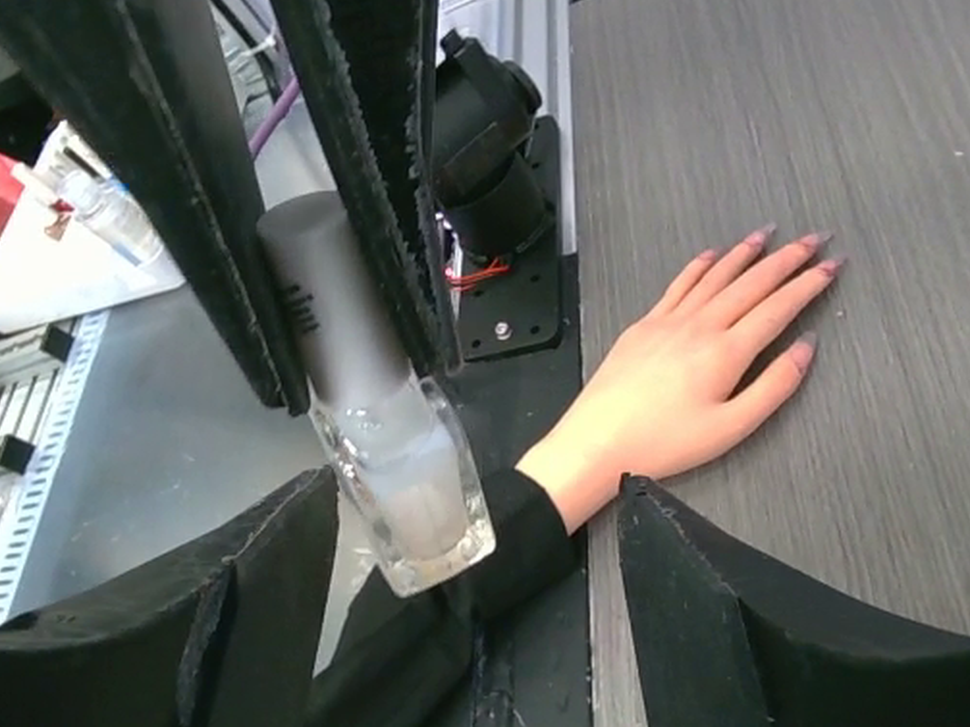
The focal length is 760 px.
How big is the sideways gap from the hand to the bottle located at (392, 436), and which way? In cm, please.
1.1 centimeters to the left

